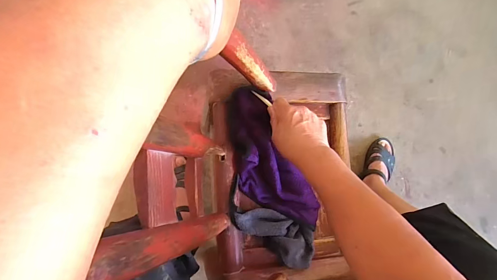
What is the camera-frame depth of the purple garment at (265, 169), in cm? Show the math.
Edge pixels: (268, 93), (273, 253)
Physical size parallel to the image plane ≈ 26.4 cm
Apparent size = √((273 − 268)² + (253 − 93)²) = 160 px
Focal length ≈ 280 px
Distance = focal length × physical size ÷ apparent size = 280 × 26.4 ÷ 160 = 46.2 cm
